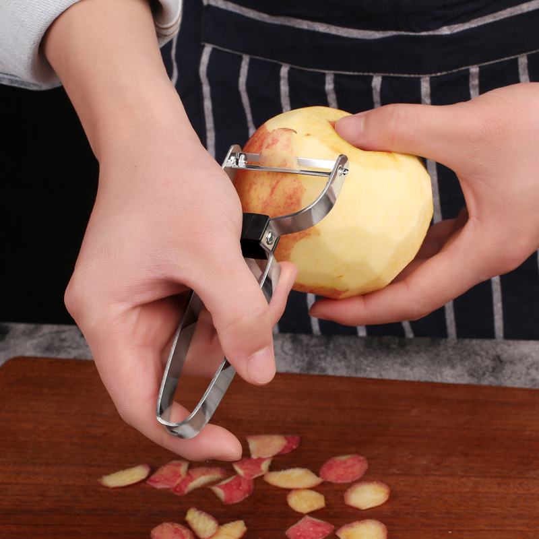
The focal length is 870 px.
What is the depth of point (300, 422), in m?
0.53
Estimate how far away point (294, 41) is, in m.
0.55
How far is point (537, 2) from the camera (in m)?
0.51
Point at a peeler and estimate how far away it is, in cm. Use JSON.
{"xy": [261, 267], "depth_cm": 37.9}
